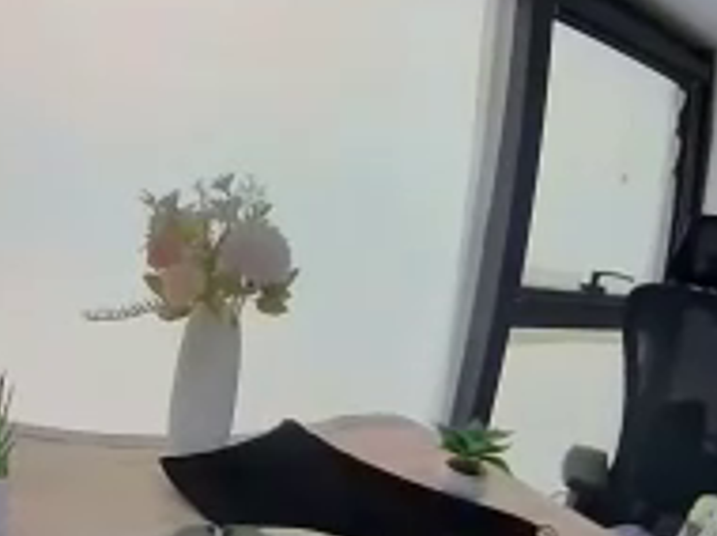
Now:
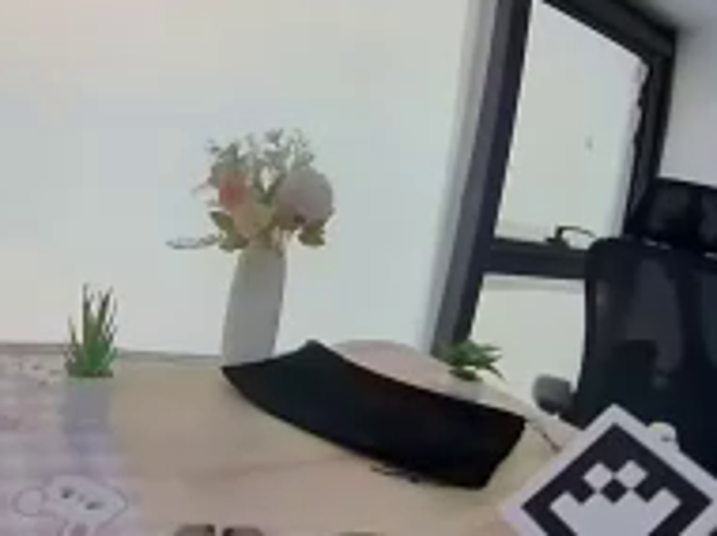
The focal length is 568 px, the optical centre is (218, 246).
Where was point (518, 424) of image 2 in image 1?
[526, 527]
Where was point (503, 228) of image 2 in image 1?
[532, 275]
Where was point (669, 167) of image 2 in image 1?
[714, 203]
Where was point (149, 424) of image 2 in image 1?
[51, 533]
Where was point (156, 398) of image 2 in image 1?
[76, 494]
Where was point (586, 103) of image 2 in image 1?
[618, 135]
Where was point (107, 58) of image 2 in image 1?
[75, 101]
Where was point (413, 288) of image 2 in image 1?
[430, 347]
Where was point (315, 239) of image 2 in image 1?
[276, 305]
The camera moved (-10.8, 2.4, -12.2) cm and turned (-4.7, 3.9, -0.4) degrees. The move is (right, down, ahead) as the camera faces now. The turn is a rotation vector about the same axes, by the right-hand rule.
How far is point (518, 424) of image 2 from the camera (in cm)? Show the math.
Match in image 1: (526, 527)
Lens distortion: too large to triangulate
Depth by eye: about 67.3 cm
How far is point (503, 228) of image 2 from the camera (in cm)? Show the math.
Match in image 1: (532, 275)
Lens distortion: too large to triangulate
Depth by eye: about 156.3 cm
